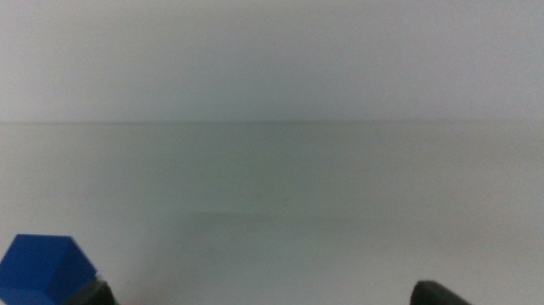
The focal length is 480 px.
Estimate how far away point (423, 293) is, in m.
0.11
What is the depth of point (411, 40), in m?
0.55
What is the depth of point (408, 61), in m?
0.57
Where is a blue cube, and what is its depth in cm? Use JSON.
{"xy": [44, 272], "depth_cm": 35.6}
